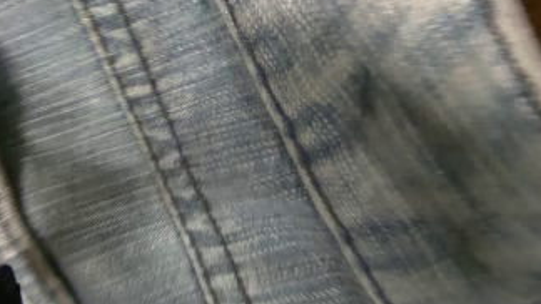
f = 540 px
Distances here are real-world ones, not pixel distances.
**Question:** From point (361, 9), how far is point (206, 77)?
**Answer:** 1.6in.

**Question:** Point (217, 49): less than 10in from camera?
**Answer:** Yes.

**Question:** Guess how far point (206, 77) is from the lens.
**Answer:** 5.1in.

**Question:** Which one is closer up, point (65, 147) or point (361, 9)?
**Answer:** Point (361, 9).

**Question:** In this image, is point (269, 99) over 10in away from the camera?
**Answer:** No.

